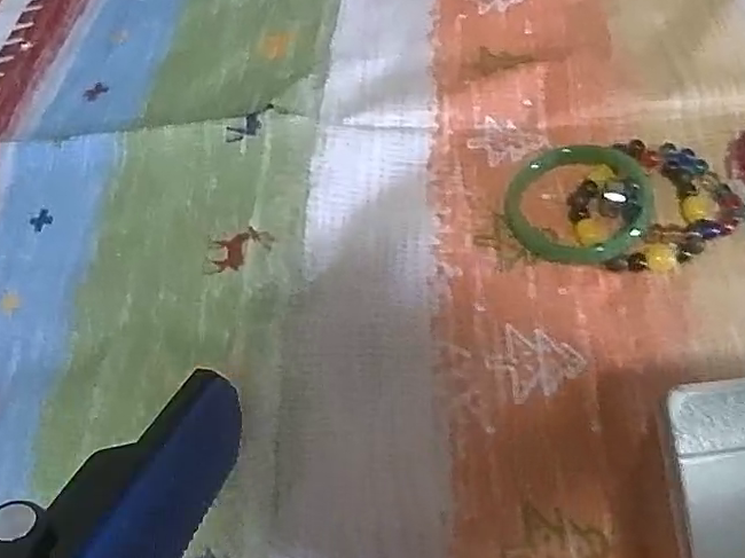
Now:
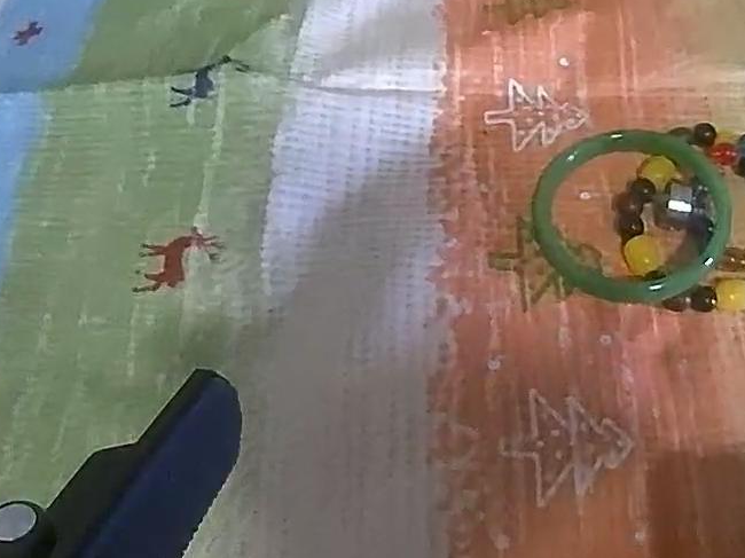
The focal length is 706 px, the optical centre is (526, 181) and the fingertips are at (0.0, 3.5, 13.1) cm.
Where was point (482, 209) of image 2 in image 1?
[467, 207]
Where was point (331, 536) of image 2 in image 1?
[359, 430]
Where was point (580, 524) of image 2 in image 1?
[548, 416]
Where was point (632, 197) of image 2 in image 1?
[580, 194]
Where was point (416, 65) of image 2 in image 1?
[414, 108]
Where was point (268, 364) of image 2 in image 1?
[310, 316]
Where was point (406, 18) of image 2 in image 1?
[405, 75]
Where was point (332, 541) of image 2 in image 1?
[360, 433]
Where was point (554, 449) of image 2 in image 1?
[526, 364]
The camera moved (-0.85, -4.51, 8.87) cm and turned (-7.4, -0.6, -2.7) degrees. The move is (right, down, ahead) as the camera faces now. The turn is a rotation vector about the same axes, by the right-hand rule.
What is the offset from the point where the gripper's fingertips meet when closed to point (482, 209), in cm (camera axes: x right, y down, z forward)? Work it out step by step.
In image 1: (467, 207)
Lens distortion: small
Without the rotation = (467, 207) rotated by (7.4, 0.6, 2.7) degrees = (475, 113)
Disparity in y = 113 - 209 = -96 px
Pixels from centre = 113 - 181 = -68 px
Depth = (focal length * move down - pixels from centre * move ahead) / disparity = (706 * (-4.51) - (-68) * 8.87) / (-96) = (-3184.06 - (-603.16)) / (-96) = -2580.9 / (-96) = 26.9 cm
Right of the camera = (x - centre x) * depth / focal length = (482 - 526) * 26.9 / 706 = -1.7 cm
Down from the camera = (y - centre y) * depth / focal length = (209 - 181) * 26.9 / 706 = 1.1 cm
Offset = (right, down, depth) - fingertips = (-1.7, 1.1, 26.9) - (0.0, 3.5, 13.1) = (-1.7, -2.4, 13.8) cm
Between the fingers? no
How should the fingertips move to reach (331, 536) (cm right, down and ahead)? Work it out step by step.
In image 1: (359, 430)
Lens distortion: too large to triangulate
Estimated depth ≈ 18.7 cm
Right of the camera ≈ -5.8 cm
Down from the camera ≈ 10.7 cm
Offset = (right, down, depth) - fingertips = (-5.8, 10.7, 18.7) - (0.0, 3.5, 13.1) = (-5.8, 7.2, 5.6) cm
Between the fingers? no
